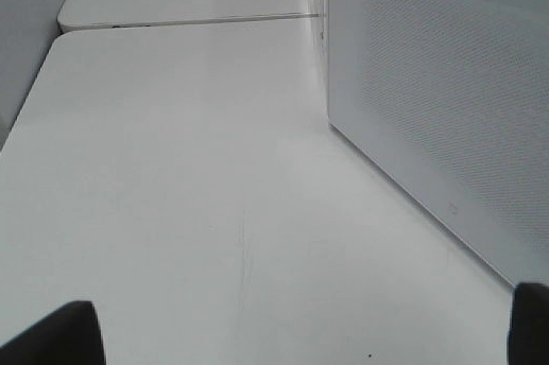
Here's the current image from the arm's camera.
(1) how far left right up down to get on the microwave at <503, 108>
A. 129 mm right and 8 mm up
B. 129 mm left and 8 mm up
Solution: A
